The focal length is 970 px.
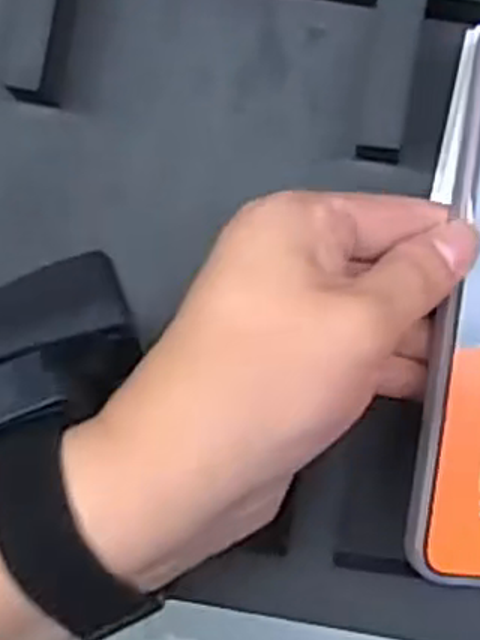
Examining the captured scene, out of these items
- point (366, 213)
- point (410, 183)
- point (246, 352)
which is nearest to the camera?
point (246, 352)

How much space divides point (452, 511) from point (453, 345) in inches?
1.99

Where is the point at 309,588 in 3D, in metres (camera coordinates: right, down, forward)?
(0.022, 0.083, 0.298)

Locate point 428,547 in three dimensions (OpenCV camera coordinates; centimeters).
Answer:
(5.7, 6.9, 28.7)

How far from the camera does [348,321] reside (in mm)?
244

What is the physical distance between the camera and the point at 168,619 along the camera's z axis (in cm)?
39.8

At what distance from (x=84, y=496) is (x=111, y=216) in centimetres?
12.9

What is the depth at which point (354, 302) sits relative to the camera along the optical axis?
0.807 ft

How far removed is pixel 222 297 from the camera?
250 mm

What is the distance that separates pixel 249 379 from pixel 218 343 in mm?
13

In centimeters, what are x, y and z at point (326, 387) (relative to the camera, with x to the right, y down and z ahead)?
(2.2, 1.7, 24.1)

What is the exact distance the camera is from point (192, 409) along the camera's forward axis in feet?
0.776

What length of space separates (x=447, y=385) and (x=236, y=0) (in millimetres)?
151

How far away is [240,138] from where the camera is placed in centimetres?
32.9

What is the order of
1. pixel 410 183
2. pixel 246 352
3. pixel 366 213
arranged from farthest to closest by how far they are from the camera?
pixel 410 183, pixel 366 213, pixel 246 352

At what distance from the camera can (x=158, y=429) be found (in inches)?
9.33

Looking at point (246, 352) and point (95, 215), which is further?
point (95, 215)

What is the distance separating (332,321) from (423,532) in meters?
0.085

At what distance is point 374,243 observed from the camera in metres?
0.281

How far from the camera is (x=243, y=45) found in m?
0.331

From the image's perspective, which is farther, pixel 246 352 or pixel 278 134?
pixel 278 134

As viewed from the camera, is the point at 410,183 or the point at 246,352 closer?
the point at 246,352
